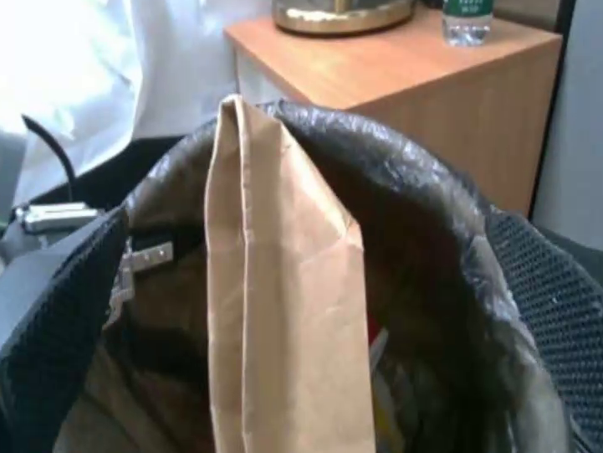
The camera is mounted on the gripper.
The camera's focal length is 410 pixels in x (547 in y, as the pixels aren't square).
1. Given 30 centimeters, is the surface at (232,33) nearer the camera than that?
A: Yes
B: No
B
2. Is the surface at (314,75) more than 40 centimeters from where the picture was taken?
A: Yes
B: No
A
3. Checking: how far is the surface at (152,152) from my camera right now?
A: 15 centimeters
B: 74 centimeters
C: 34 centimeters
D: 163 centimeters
B
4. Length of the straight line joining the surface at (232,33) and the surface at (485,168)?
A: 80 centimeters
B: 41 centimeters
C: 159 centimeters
B
